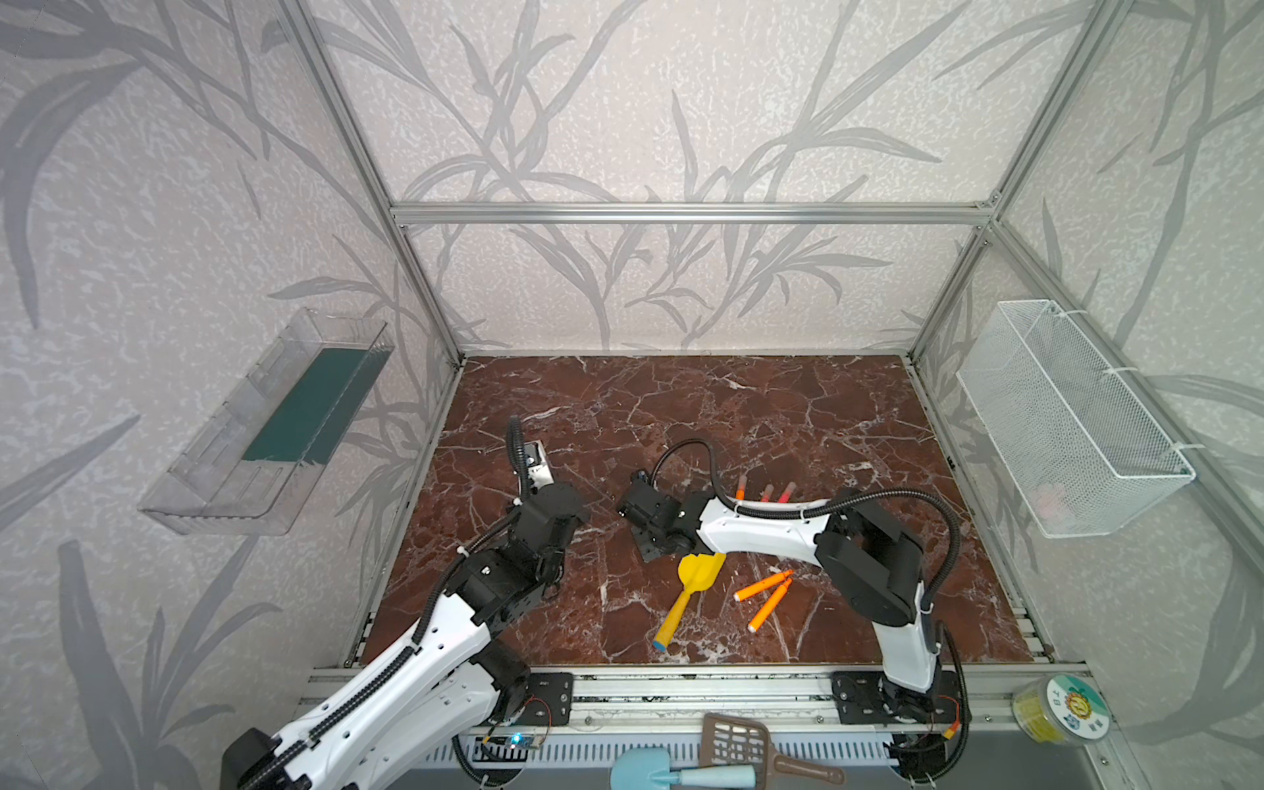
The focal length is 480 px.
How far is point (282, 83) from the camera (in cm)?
72.2
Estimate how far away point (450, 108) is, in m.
0.836
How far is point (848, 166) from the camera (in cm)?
92.6
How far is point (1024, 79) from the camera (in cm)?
80.7
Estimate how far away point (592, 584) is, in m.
0.875
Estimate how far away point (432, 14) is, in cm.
73.7
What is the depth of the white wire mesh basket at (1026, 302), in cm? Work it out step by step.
Endpoints: (997, 300), (1055, 303)
Real size ~ 9.3 cm
Size in pixels = sqrt((1055 - 997)**2 + (303 - 300)**2) = 58 px
Distance from the camera = focal length * real size / size in pixels = 480 * 9.3 / 58 = 77.0 cm
